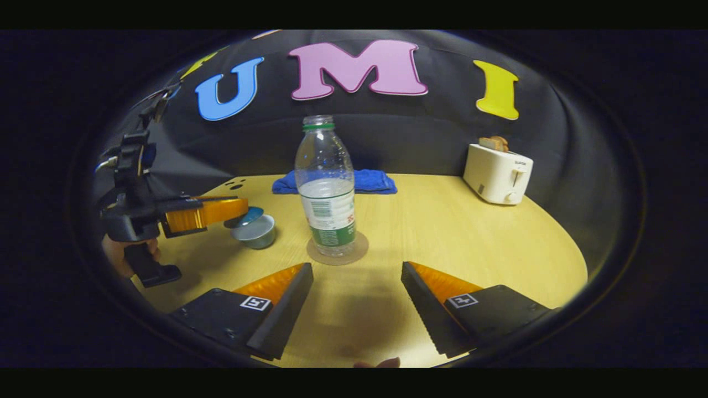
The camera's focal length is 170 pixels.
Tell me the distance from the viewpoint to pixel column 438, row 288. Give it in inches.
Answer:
About 3.6 in from the camera.
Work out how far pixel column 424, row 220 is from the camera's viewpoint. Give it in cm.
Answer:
I'd say 32.0 cm.
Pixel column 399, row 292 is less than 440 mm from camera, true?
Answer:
yes
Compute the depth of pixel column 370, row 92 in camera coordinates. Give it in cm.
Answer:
34.4 cm, roughly.
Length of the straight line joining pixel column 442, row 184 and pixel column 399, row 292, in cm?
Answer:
Estimated: 42.9 cm.
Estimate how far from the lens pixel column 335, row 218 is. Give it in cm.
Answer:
19.3 cm, roughly.
